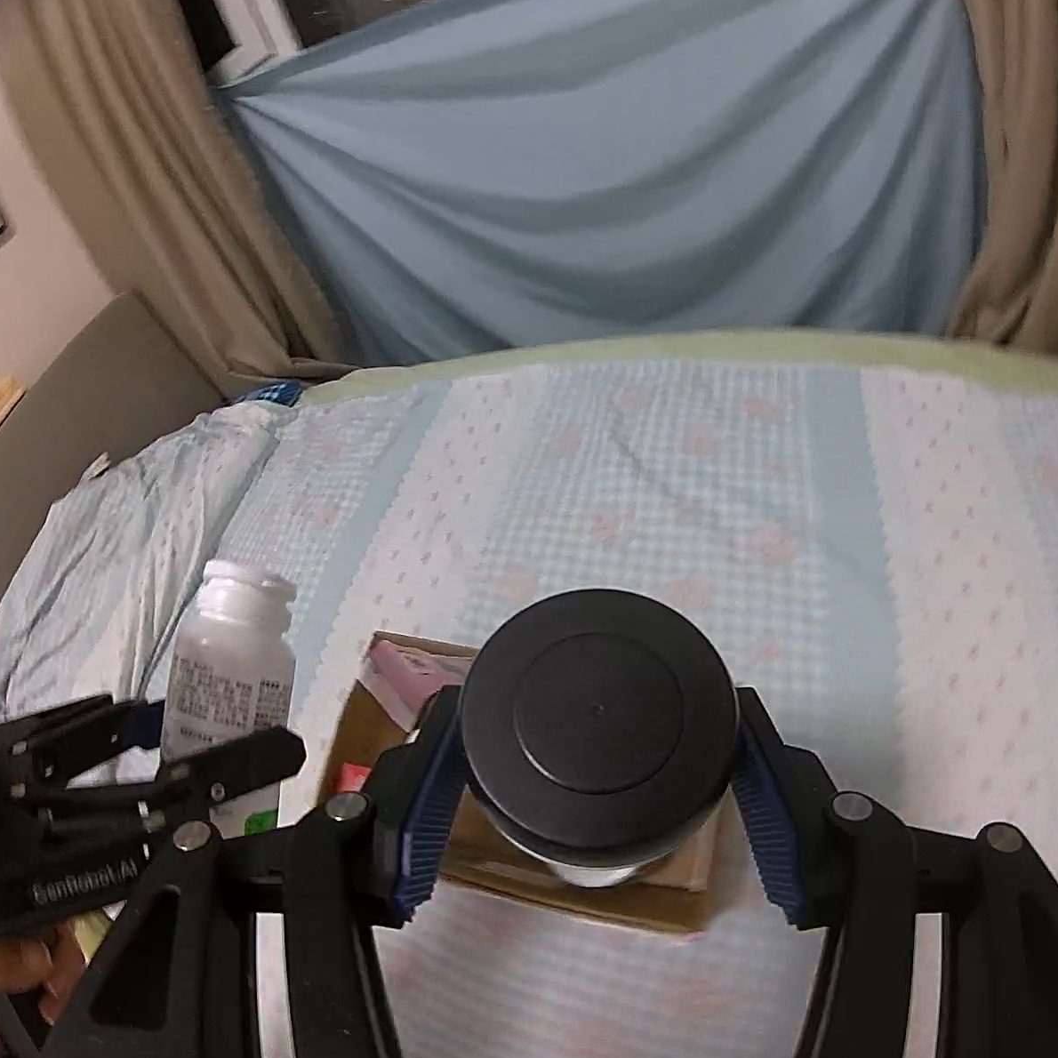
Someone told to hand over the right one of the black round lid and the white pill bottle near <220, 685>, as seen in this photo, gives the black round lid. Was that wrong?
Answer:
no
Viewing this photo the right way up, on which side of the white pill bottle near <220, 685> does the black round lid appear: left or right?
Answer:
right
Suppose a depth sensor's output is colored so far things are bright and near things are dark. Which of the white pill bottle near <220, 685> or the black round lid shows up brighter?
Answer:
the white pill bottle
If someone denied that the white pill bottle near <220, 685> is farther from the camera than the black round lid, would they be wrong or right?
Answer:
wrong
